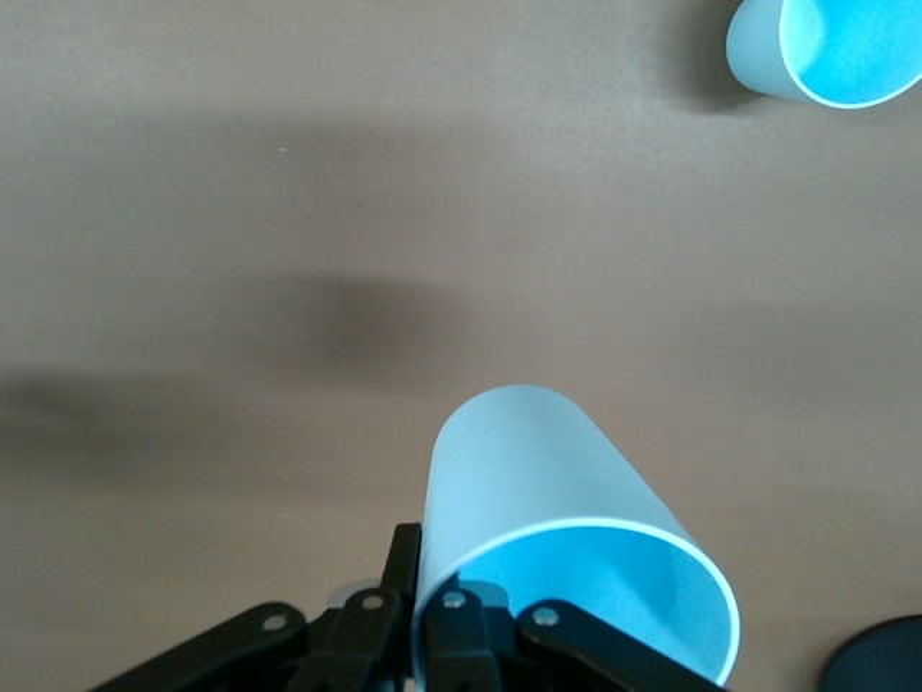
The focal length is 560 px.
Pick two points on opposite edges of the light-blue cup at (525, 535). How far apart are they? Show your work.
Physical size ~ 6.2 cm
Edges: (424, 537), (687, 533)
Size in pixels = sqrt((687 - 424)**2 + (537 - 533)**2) = 263 px
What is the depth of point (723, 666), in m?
0.129
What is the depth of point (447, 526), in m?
0.134
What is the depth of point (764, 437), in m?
0.407
